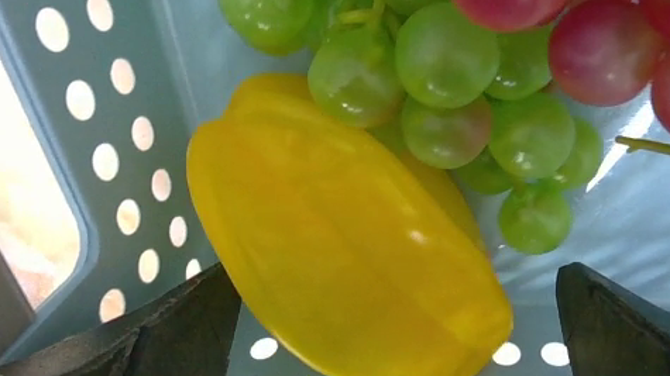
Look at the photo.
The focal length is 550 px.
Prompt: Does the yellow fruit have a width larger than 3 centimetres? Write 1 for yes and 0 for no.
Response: 1

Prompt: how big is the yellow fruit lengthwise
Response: Measured along its longest side, the yellow fruit is about 8.7 centimetres.

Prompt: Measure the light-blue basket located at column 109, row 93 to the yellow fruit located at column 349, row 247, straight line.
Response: A straight line from the light-blue basket to the yellow fruit would be 7.7 centimetres long.

